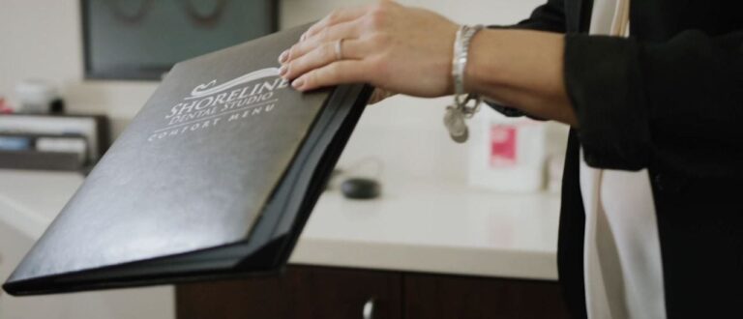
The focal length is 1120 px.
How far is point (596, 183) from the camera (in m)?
1.099
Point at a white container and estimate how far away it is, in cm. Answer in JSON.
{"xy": [507, 153], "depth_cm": 206.3}
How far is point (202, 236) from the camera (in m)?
0.832
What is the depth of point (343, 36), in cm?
97.9
